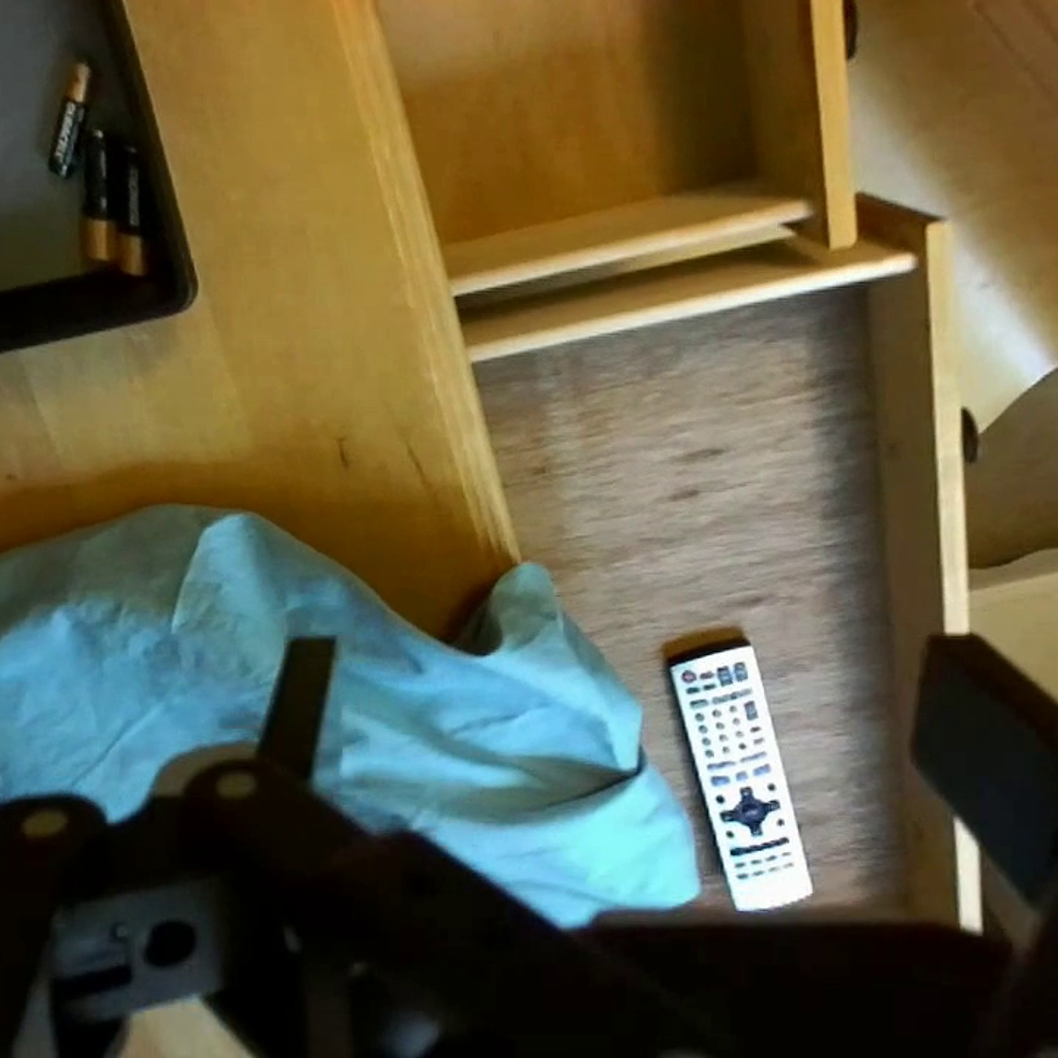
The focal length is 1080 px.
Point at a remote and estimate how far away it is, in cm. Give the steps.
Pixel: (739, 770)
Edges: (699, 781), (783, 760)
Span in the image = √((783 - 699)² + (781 - 760)²) = 87 px
Actual span ≈ 5.3 cm
Distance from the camera = focal length × actual span / span in the image = 1080 × 5.3 / 87 = 65.8 cm
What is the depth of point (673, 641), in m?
0.653
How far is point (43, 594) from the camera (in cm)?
46.7
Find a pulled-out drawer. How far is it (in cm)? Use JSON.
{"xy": [706, 440], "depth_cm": 60.2}
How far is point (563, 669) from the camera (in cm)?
44.1
